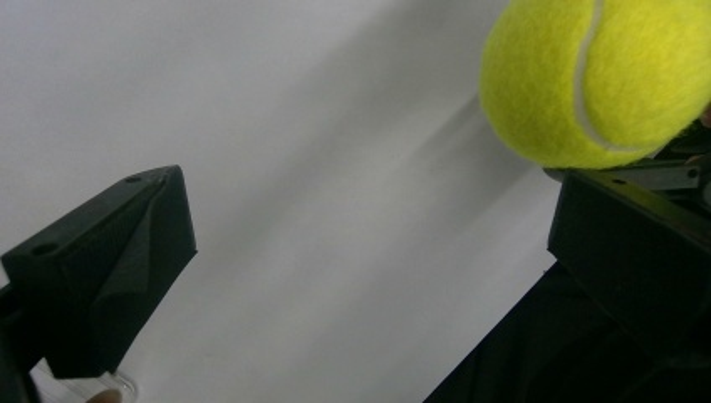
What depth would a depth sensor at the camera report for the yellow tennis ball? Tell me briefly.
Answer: Its depth is about 9.9 cm.
